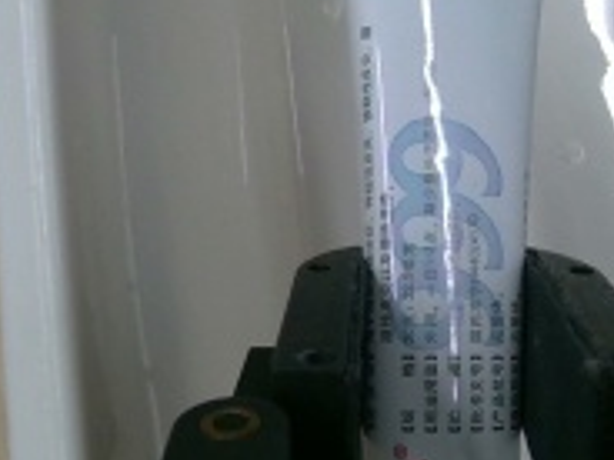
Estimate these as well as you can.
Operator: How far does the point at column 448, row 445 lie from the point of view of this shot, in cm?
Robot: It's roughly 8.6 cm from the lens.
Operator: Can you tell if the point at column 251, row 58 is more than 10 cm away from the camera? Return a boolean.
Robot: True
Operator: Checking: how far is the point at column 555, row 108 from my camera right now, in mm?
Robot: Approximately 199 mm.
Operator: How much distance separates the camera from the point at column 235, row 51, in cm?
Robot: The depth is 21.9 cm.
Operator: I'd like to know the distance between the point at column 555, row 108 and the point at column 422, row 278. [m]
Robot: The distance is about 0.130 m.
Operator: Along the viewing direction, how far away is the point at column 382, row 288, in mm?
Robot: Roughly 90 mm.
